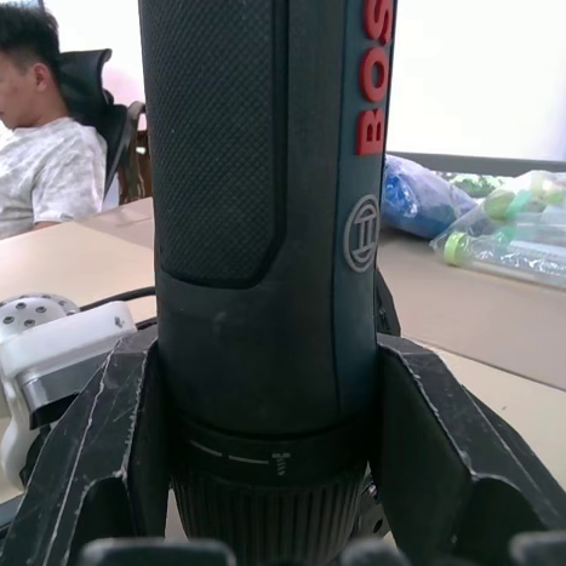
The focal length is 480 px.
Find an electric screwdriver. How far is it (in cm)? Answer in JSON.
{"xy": [268, 90], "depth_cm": 5.9}
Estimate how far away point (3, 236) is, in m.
1.087
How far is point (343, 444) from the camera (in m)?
0.076
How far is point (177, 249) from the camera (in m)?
0.071
